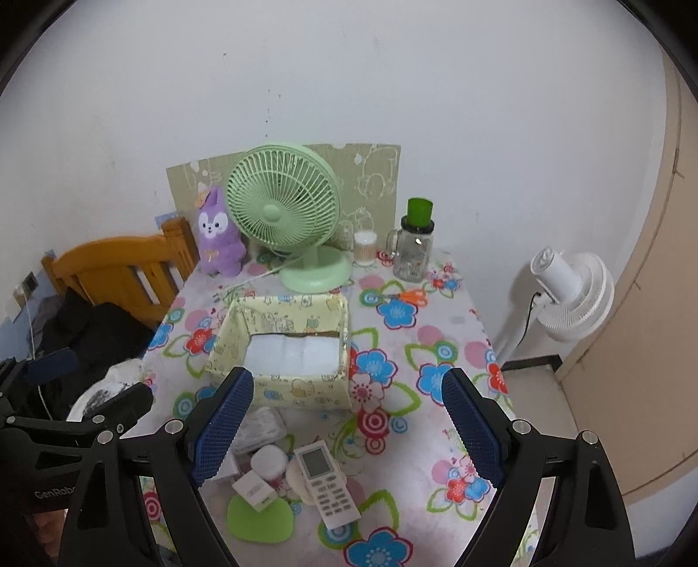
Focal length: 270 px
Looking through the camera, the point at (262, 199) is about 40 centimeters away.
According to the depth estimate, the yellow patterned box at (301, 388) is 33 centimeters from the camera.
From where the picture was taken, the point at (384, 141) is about 53 centimeters away.
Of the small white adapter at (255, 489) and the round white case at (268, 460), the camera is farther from the round white case.
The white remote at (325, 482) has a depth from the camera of 28 centimeters.
